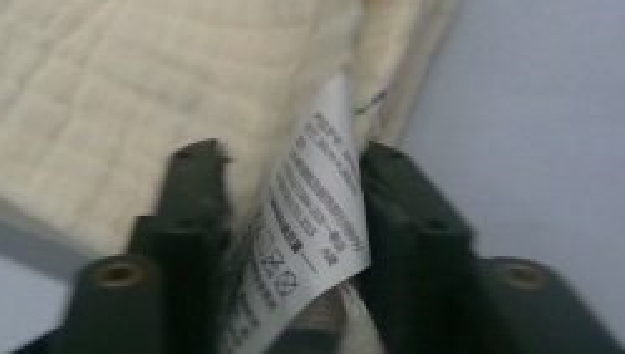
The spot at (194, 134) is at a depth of 12.3 cm.
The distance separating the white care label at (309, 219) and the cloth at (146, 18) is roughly 9.6 cm.
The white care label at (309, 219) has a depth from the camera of 8.3 cm.
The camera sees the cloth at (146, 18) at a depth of 14.9 cm.
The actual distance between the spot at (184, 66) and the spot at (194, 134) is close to 2.4 cm.
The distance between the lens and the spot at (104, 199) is 11.0 cm.
